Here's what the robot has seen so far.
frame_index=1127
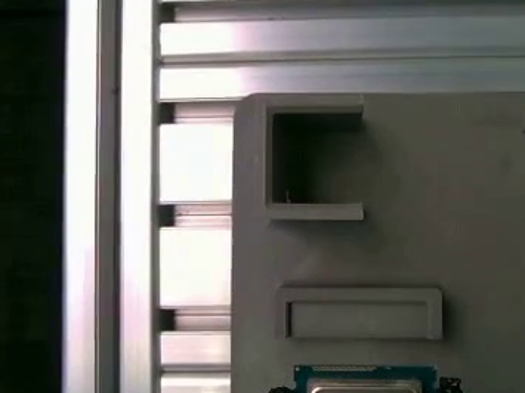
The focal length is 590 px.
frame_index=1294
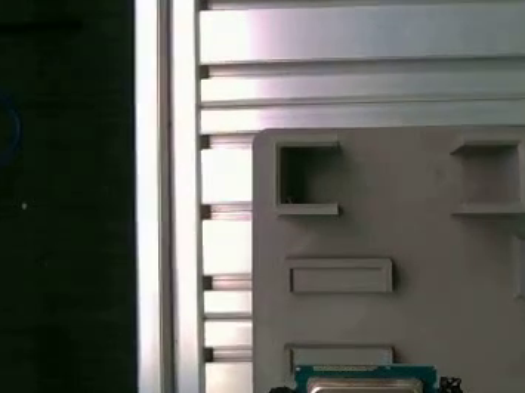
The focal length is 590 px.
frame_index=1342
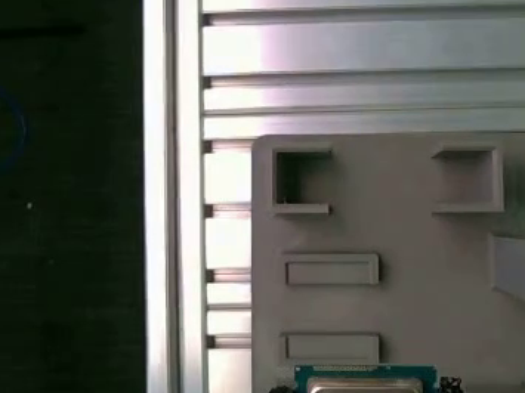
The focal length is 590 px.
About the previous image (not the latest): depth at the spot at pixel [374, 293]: 0.315 meters
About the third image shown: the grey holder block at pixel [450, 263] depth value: 0.339 meters
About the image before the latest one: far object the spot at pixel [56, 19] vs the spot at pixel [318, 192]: the spot at pixel [56, 19]
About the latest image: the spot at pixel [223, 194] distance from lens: 0.367 meters
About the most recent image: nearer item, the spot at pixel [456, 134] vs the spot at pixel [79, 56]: the spot at pixel [456, 134]
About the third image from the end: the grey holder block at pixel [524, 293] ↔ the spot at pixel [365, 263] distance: 0.059 meters
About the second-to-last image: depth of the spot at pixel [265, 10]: 0.334 meters
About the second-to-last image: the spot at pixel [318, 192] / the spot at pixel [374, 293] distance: 0.063 meters
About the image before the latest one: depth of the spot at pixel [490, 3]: 0.317 meters
